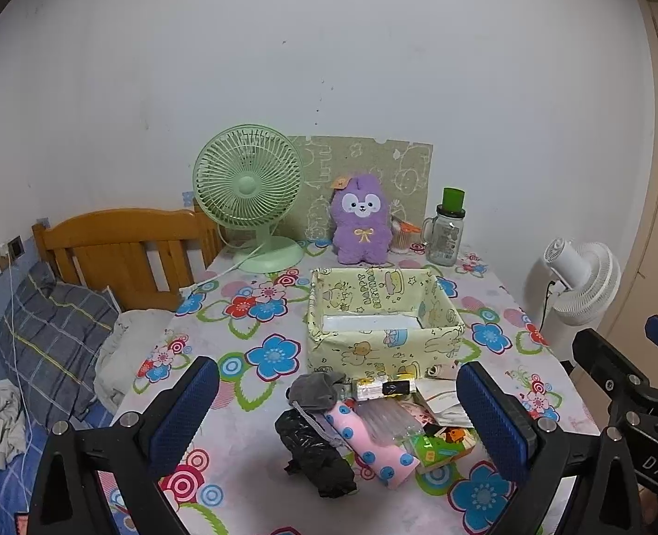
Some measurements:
Kindly provide the distance between the surface at <146, 343> and the surface at <355, 512>. Roughly is fine.

541 millimetres.

What distance is the surface at <355, 512> from the camera at? Roughly is fine.

210 millimetres.

As seen in the photo, which lies farther from the camera: the surface at <146, 343> or the surface at <464, 137>?

The surface at <464, 137>.

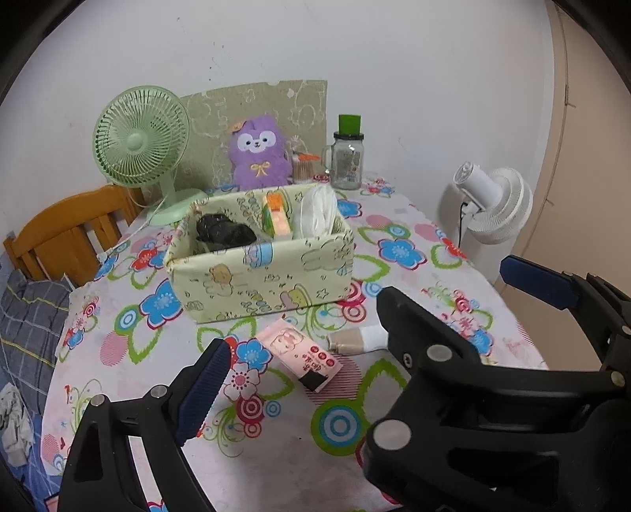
Kindly provide the distance between the surface at <122, 280> and the surface at <146, 405>. Roughly is fine.

398 millimetres.

What distance is the surface at <317, 262> from the camera at? Roughly is fine.

244 millimetres.

As seen in the photo, which lies farther from the camera: the surface at <146, 405> or the surface at <299, 343>?

The surface at <299, 343>.

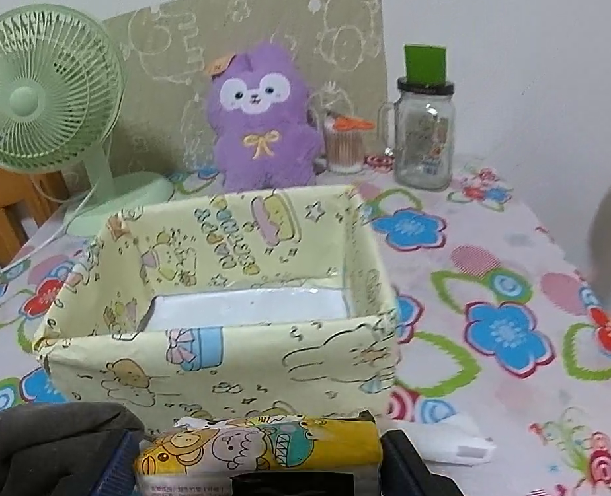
Kindly provide the distance between the surface at <260, 72> and the surface at <31, 367>. Roughly is fine.

450 millimetres.

What distance is the surface at <31, 367> from the camera at? Roughly is fine.

297 millimetres.

As seen in the photo, which lies farther from the camera: the surface at <226, 153> or the surface at <86, 57>?

The surface at <226, 153>.

